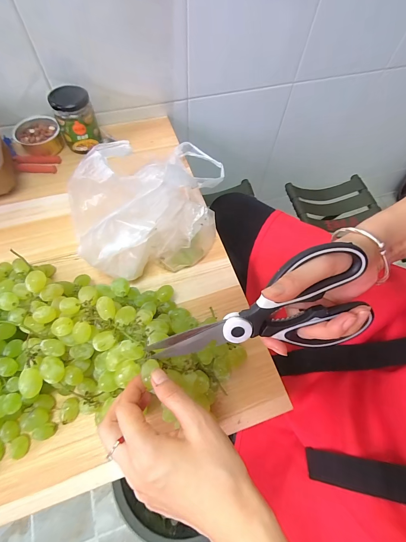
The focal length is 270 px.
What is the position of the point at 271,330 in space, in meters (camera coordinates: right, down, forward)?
(0.058, 0.050, 0.228)

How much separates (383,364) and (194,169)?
0.454 meters

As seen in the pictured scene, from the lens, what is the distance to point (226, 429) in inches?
12.32

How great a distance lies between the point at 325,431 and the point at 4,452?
0.371 metres

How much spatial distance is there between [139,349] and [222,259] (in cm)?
21.6

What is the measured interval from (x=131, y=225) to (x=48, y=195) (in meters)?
0.248

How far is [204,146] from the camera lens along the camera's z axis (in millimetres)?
673

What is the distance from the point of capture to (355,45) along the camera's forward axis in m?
0.582

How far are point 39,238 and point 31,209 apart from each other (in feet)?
0.217

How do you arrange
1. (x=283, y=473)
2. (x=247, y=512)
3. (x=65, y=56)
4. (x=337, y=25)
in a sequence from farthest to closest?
(x=337, y=25)
(x=65, y=56)
(x=283, y=473)
(x=247, y=512)

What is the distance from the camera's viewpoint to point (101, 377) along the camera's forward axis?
26.7 cm

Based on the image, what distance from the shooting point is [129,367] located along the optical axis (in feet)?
0.823

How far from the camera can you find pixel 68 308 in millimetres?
284

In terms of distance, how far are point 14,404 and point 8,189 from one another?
0.352 m

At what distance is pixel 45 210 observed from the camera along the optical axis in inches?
18.03

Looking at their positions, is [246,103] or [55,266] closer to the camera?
[55,266]

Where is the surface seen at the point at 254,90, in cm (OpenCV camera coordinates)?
(11.5, -40.2, 59.9)

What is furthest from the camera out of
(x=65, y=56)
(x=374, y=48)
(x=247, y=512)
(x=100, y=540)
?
(x=100, y=540)

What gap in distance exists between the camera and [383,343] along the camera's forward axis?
32.2 cm

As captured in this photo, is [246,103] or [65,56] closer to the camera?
[65,56]

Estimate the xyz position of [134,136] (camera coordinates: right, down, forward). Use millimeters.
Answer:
(-140, -273, 547)

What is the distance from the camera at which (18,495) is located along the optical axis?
28.1cm

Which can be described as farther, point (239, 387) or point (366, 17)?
point (366, 17)
